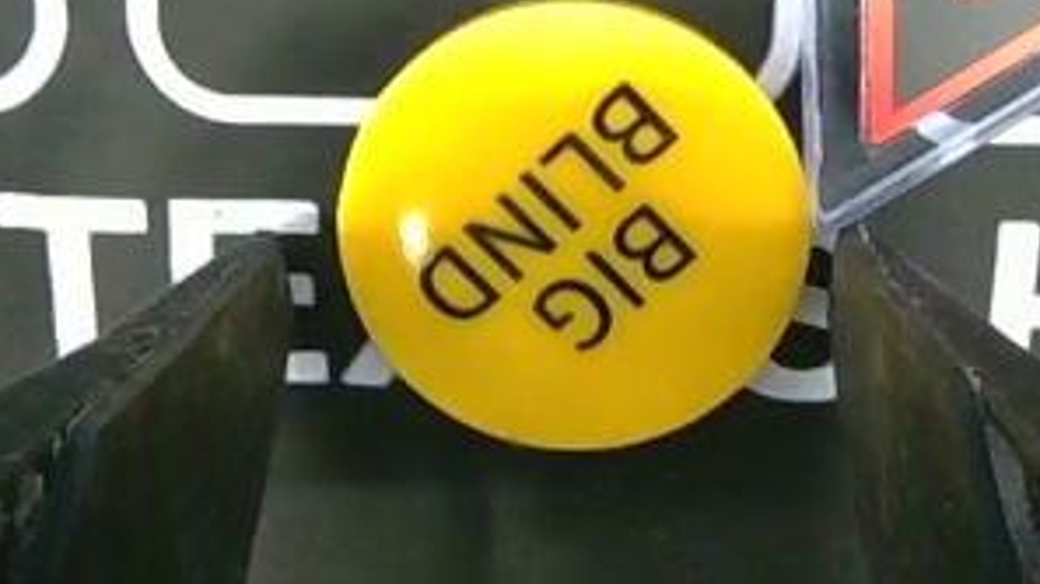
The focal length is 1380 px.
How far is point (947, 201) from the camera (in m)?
0.15
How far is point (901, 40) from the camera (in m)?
0.14
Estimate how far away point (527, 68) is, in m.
0.13
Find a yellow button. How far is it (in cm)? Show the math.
Location: (576, 229)
Endpoints: (369, 121), (782, 327)
Apparent span = sqrt((782 - 369)^2 + (327 - 121)^2) = 462 px
Actual span ≈ 4.6 cm
Depth = focal length * actual span / apparent span = 1380 * 4.6 / 462 = 13.7 cm
